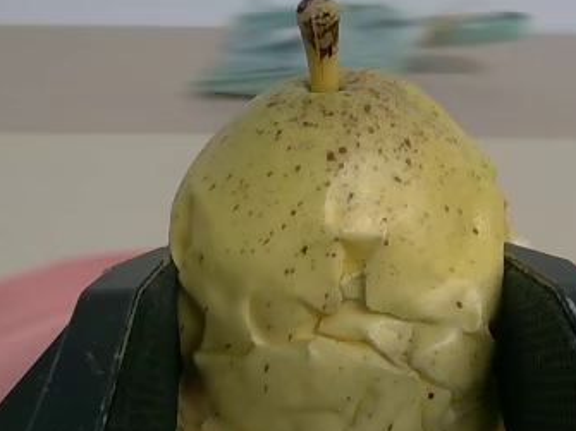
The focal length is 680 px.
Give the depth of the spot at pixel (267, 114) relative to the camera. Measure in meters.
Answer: about 0.090 meters
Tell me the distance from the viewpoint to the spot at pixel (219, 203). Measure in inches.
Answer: about 3.4 inches
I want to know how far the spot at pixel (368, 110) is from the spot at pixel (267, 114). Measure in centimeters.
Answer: about 1.3 centimeters
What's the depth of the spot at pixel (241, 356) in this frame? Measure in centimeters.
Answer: about 8.4 centimeters
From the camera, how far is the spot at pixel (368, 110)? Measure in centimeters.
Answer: about 8.7 centimeters
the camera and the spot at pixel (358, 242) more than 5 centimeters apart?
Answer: yep
